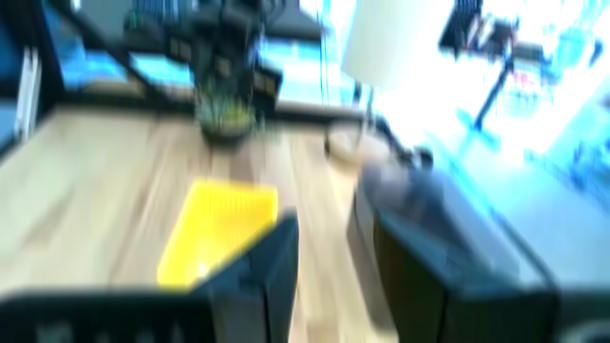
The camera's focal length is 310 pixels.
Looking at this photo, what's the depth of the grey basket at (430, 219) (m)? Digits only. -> 0.473
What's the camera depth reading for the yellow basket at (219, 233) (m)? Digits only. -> 0.445
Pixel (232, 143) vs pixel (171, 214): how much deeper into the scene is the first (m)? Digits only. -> 0.149
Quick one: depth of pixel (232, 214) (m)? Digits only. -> 0.455
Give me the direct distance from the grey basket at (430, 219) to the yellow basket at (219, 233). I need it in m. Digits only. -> 0.317
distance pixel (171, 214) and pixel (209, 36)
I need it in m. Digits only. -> 0.274
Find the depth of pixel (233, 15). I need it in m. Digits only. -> 0.435
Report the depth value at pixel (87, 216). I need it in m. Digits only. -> 0.424
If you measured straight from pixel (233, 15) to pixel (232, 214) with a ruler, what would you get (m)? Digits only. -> 0.286
